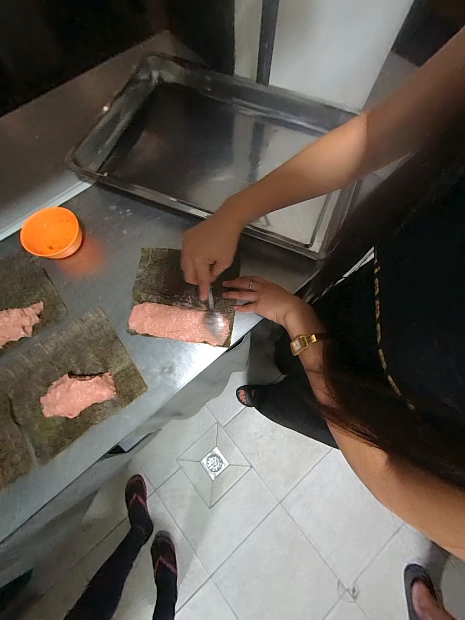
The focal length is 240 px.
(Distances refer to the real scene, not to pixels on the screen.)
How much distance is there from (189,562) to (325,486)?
66.9 cm

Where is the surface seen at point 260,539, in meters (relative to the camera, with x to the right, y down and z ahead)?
(0.126, 1.016, 1.064)

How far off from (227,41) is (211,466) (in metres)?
1.511

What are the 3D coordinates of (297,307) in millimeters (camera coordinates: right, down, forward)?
(97, -4, 359)

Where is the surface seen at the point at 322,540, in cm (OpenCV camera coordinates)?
(39.9, 102.4, 106.5)

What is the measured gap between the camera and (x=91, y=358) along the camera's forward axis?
1.437ft

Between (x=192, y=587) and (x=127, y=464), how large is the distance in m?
0.552

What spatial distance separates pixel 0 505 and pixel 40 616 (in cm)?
101.8

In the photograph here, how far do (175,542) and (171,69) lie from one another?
1.674 m

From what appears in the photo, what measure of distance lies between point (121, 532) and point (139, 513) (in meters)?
0.100

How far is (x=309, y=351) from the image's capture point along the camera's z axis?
318 mm

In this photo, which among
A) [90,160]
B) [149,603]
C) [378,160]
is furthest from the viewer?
[149,603]

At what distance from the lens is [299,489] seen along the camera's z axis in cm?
112.1

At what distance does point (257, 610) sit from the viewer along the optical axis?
988mm

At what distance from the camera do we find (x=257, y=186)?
1.122 ft

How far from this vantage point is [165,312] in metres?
0.451

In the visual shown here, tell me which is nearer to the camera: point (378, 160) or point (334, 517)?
point (378, 160)

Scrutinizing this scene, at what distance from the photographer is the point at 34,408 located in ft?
1.365

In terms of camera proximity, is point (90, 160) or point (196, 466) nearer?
point (90, 160)

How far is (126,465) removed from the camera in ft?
3.565

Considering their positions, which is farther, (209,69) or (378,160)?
(209,69)

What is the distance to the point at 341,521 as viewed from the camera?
1089 millimetres

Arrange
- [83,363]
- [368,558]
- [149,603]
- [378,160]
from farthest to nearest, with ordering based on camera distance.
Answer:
1. [368,558]
2. [149,603]
3. [83,363]
4. [378,160]
